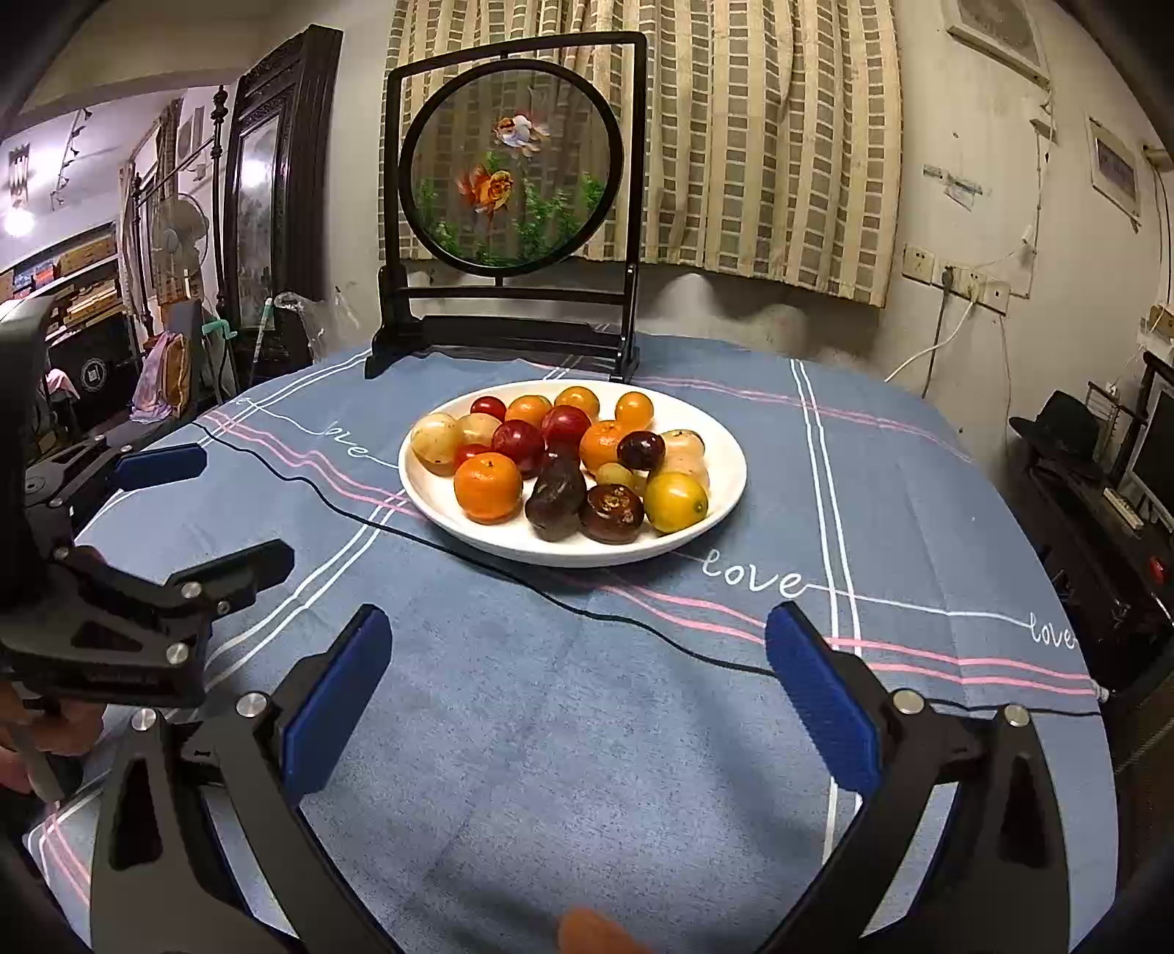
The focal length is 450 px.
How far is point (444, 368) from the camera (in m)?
0.556
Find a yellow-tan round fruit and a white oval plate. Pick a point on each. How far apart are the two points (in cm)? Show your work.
Yellow-tan round fruit: at (674, 501), depth: about 25.9 cm
White oval plate: at (580, 555), depth: about 22.8 cm
Difference in the image plane: about 6.0 cm
Depth difference = 25.9 - 22.8 = 3.1 cm
Distance = sqrt(difference in the image plane^2 + depth difference^2) = sqrt(6.0^2 + 3.1^2) = 6.8 cm
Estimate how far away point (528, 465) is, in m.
0.325
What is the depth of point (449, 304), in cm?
132.1
